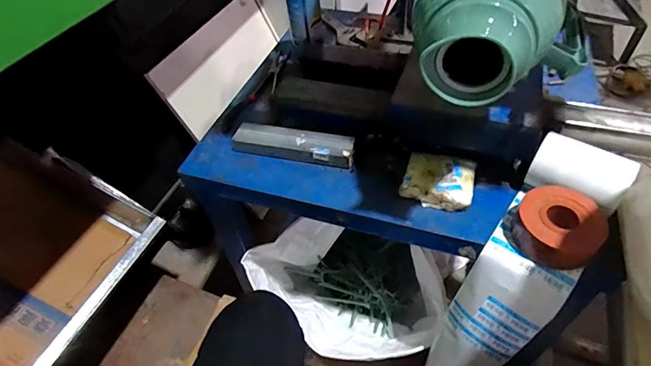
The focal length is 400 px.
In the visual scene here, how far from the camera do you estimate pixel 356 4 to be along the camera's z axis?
4.941ft

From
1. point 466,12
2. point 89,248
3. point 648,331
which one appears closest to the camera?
point 466,12

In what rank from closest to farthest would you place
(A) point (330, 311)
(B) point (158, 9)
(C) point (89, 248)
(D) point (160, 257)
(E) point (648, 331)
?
(E) point (648, 331)
(B) point (158, 9)
(A) point (330, 311)
(C) point (89, 248)
(D) point (160, 257)

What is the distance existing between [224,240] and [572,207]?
1150 millimetres

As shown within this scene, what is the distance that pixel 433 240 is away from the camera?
22.63 inches

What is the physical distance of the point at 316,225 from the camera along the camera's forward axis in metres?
0.866

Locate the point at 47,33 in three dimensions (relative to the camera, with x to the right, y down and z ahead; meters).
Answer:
(-0.465, -0.250, 0.671)

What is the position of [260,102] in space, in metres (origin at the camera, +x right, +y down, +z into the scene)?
(-0.123, -0.152, 0.760)

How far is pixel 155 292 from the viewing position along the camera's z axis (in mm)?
1085

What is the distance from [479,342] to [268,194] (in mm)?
383

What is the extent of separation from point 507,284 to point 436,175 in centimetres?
17.3

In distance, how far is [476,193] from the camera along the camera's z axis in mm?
597

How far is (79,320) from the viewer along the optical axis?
2.583 ft

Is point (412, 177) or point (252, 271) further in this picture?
point (252, 271)

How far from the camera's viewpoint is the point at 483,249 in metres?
0.537

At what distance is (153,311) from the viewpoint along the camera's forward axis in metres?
1.062

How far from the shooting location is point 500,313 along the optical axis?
0.553m

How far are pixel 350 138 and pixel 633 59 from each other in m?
1.941

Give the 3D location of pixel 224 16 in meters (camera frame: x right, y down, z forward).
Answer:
(-0.326, -0.535, 1.287)

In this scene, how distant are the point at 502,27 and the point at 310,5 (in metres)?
0.485

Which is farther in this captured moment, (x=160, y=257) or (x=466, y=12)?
(x=160, y=257)

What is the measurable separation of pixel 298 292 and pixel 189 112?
612 millimetres

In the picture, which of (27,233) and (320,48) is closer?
(320,48)
